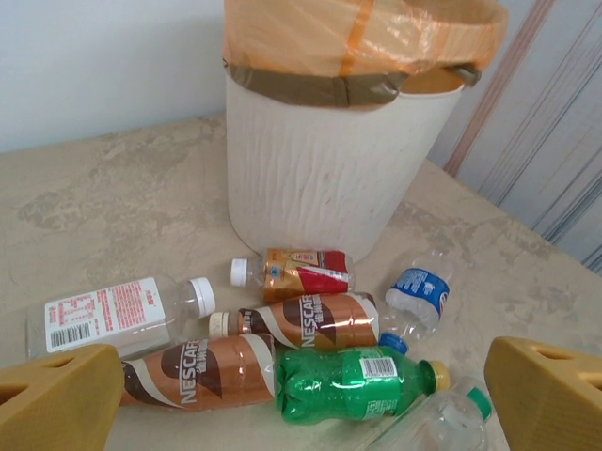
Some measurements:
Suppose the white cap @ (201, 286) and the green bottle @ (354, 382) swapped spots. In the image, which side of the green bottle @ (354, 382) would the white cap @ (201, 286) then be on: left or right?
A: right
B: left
A: right
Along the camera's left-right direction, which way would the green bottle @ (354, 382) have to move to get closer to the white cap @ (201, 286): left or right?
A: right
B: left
B: left
